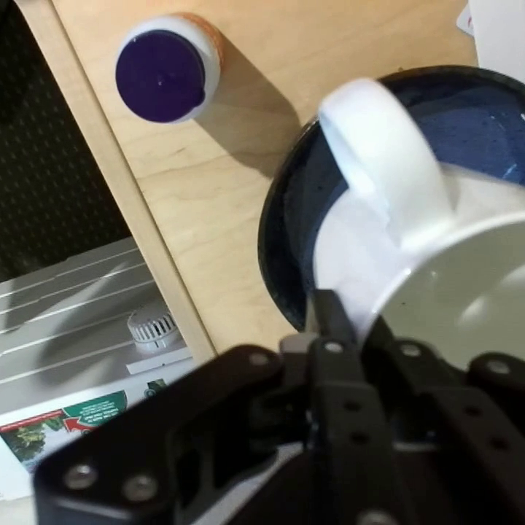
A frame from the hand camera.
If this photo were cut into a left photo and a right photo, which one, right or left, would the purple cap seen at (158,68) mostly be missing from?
Right
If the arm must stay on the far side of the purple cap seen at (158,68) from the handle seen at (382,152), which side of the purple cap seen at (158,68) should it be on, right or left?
Left
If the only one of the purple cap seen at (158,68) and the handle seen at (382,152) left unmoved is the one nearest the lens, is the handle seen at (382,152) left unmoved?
Yes
